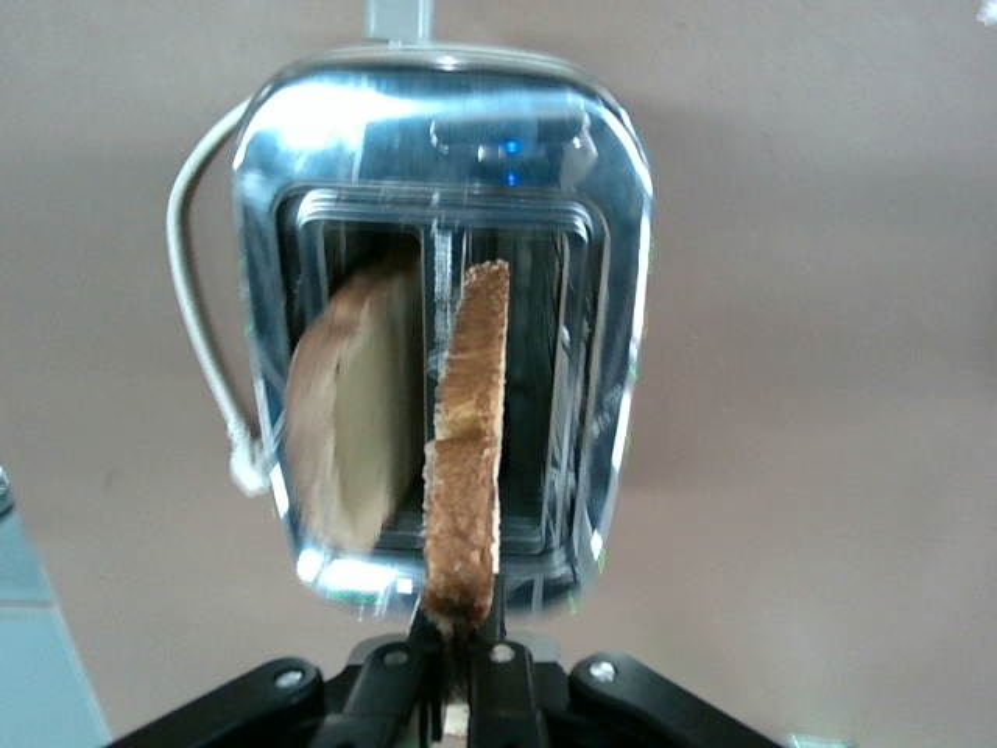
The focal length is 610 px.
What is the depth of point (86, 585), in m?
0.540
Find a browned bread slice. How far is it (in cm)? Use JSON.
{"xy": [469, 452], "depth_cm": 13.2}
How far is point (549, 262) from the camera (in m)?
0.221
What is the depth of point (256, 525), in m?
0.504
